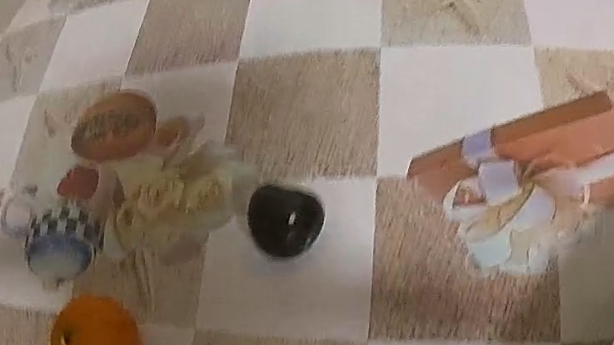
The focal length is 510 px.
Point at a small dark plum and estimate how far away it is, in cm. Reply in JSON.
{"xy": [284, 218], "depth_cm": 17.1}
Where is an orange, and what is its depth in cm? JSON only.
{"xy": [94, 327], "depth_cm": 16.5}
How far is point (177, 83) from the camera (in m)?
0.230
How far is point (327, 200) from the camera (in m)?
0.191
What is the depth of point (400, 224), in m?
0.182
